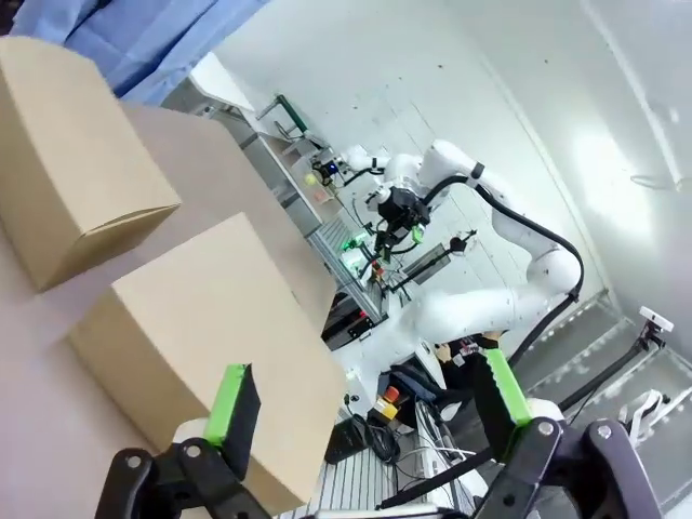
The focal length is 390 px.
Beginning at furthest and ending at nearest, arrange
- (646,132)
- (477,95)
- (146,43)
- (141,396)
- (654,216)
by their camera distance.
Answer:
(477,95)
(654,216)
(646,132)
(146,43)
(141,396)

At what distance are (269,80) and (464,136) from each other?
184.6 cm

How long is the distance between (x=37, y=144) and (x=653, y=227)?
3067 mm

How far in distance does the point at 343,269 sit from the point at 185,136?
53.84 inches

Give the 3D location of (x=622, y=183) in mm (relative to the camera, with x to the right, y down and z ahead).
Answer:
(1968, -584, 2264)

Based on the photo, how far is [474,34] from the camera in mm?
2940

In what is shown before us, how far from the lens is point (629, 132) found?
1.885 metres

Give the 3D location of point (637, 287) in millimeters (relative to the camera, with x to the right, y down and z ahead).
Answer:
(2524, 189, 2733)

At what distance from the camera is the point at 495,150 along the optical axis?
128.80 inches

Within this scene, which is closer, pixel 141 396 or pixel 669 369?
pixel 141 396

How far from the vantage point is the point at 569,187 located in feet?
10.176

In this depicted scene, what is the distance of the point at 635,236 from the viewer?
95.58 inches

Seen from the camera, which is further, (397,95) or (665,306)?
(397,95)

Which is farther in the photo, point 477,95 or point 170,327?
point 477,95

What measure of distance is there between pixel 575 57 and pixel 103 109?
263.2 cm

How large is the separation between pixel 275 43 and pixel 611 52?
103.97 inches

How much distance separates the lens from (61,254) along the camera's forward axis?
25.6 centimetres

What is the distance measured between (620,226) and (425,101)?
1.989m

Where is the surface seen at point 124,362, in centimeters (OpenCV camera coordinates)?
(-17.6, 7.8, 27.2)

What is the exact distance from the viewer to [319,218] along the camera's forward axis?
2.011m

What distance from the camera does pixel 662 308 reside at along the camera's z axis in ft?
7.978

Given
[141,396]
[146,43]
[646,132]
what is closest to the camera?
[141,396]

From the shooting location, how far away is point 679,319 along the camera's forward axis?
2211 mm
